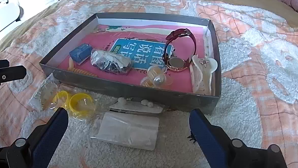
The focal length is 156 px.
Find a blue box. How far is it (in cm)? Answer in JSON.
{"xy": [80, 52], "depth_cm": 28.8}
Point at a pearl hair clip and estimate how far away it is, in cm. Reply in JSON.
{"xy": [135, 105], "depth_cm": 19.6}
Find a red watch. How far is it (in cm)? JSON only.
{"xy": [178, 50], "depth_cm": 29.4}
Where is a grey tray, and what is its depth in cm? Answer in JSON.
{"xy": [130, 88], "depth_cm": 20.1}
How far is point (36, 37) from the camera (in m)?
0.453
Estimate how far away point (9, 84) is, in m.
0.279
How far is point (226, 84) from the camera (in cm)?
21.1
